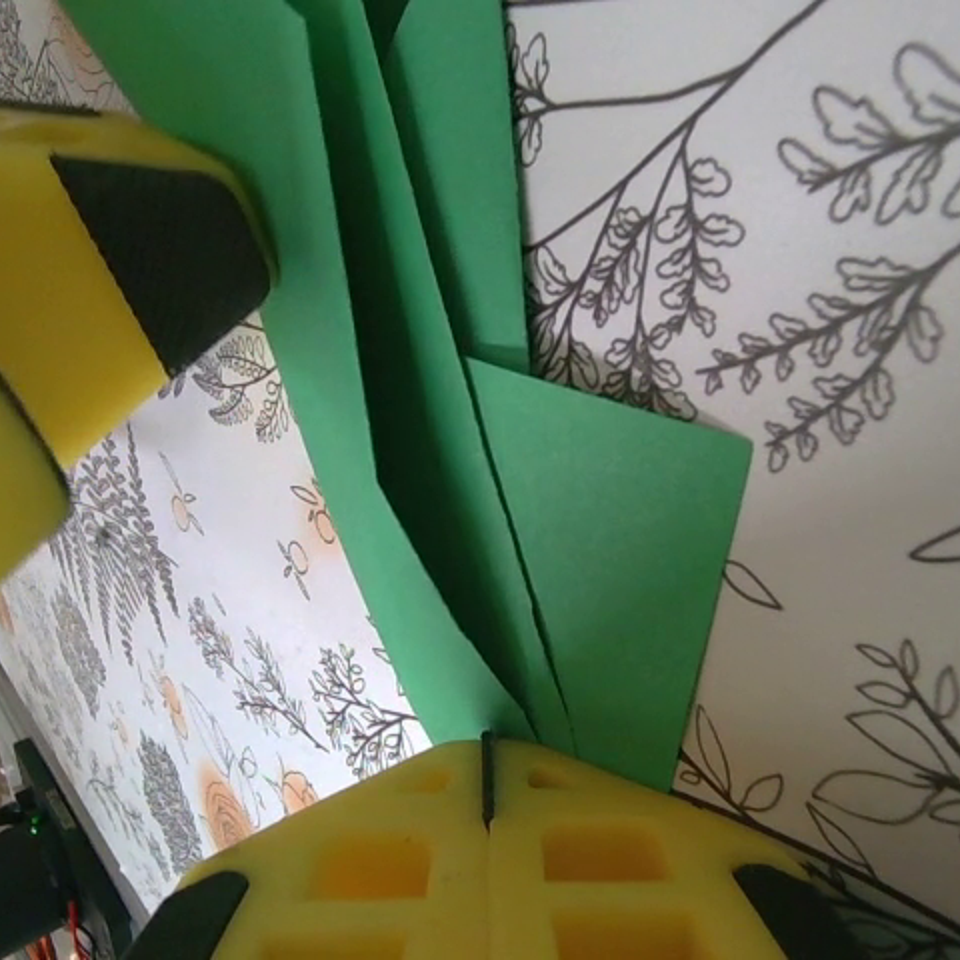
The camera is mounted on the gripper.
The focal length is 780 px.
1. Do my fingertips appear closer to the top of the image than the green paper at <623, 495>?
No
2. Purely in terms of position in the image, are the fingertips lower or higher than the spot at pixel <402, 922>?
Higher
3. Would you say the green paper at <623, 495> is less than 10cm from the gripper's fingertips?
Yes
